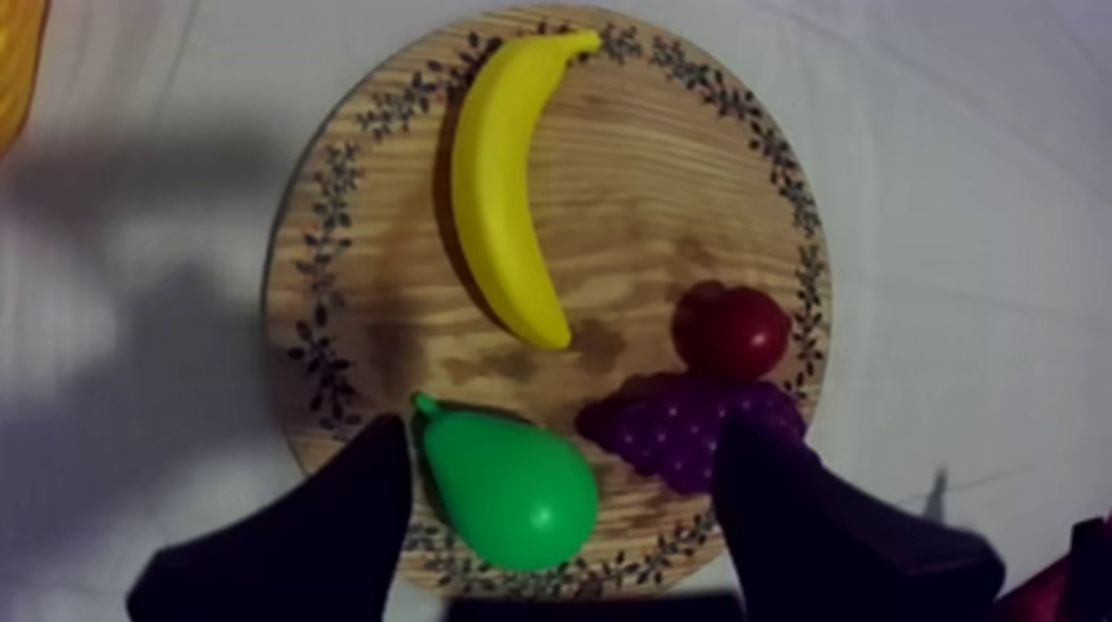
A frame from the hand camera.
Please tell me the depth of the pear @ (505, 490) as seen from the camera. [inches] Leave out the unit. -> 10.2
Estimate the distance from the camera to the board @ (331, 248). [inches] Leave out the unit. -> 10.7
From this photo, how wide is the pear @ (505, 490)? [inches] Leave out the unit. -> 3.0
Camera distance of the banana @ (497, 199)? [inches] Leave out the unit. -> 10.5
